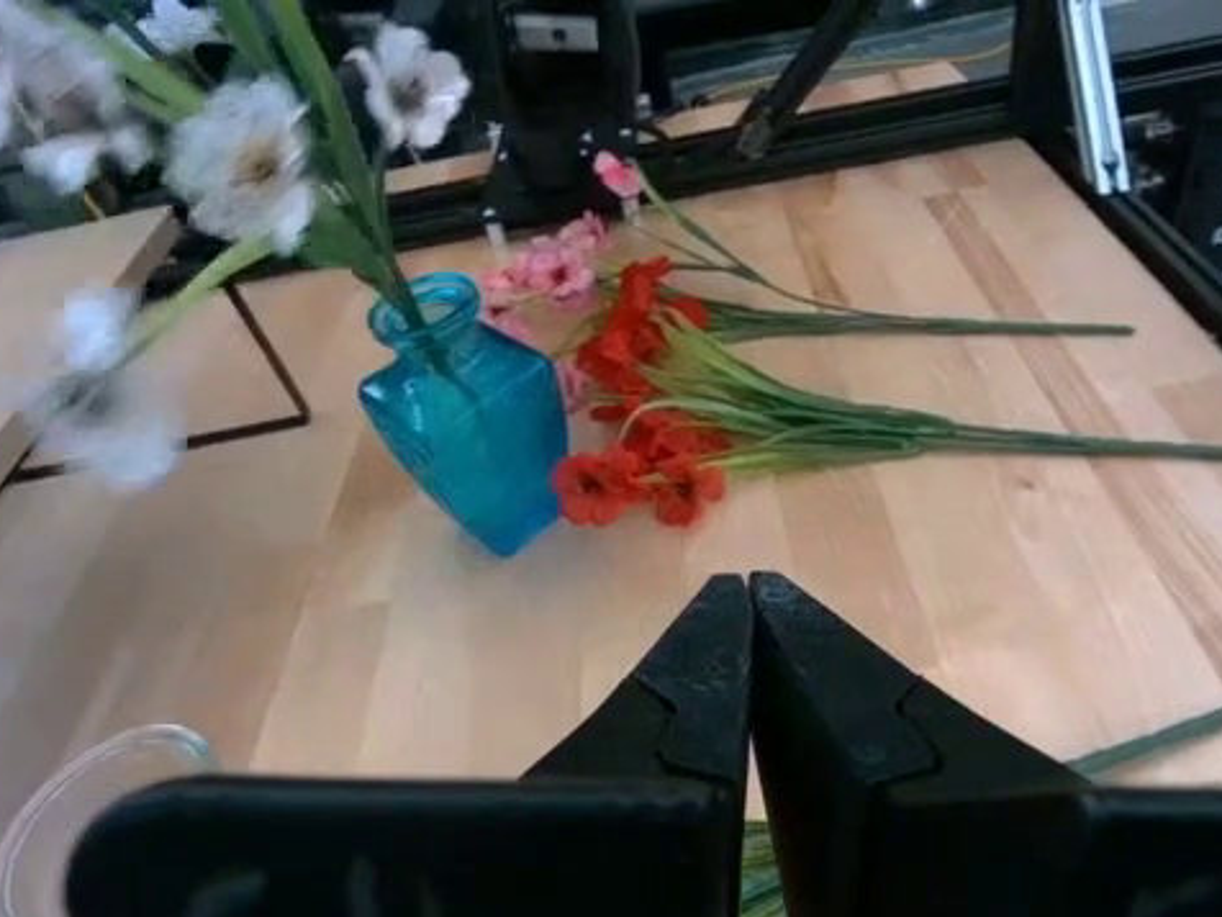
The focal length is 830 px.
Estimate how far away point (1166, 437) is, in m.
0.385
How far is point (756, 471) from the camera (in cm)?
41.9
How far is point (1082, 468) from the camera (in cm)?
38.1
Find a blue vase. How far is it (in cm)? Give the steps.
Location: (465, 409)
Edges: (373, 310), (556, 498)
Span in the image = √((556 - 373)² + (498 - 310)²) = 262 px
True span ≈ 11.8 cm
Depth = focal length · true span / span in the image = 830 · 11.8 / 262 = 37.4 cm
